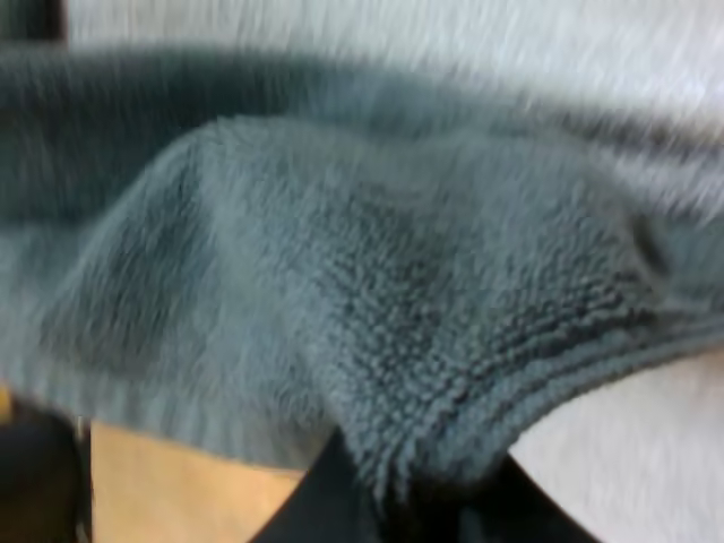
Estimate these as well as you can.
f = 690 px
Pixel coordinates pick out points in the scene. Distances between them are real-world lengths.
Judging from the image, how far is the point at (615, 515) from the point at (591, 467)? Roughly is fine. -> 16 mm
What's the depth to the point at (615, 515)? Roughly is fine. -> 222 mm
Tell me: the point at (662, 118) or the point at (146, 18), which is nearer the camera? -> The point at (662, 118)
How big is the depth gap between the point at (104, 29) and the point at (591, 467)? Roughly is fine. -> 157 mm
